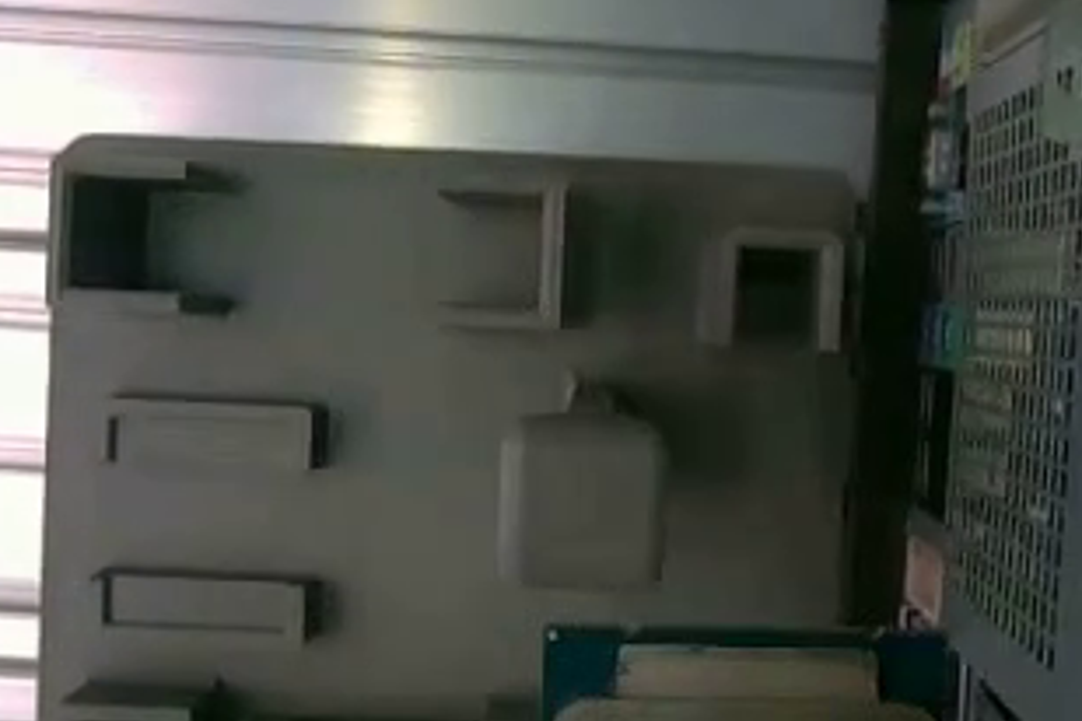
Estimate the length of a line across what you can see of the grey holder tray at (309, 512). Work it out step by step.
True span ≈ 21.6 cm
Edges: (45, 516), (840, 548)
Apparent span = √((840 - 45)² + (548 - 516)²) = 796 px
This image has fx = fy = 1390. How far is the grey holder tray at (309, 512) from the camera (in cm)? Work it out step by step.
Distance = focal length · true span / apparent span = 1390 · 21.6 / 796 = 37.7 cm
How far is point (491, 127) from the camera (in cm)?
38.0
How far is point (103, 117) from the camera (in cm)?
37.9
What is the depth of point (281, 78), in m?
0.379
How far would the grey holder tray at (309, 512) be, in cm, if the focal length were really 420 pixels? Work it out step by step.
Distance = focal length · true span / apparent span = 420 · 21.6 / 796 = 11.4 cm
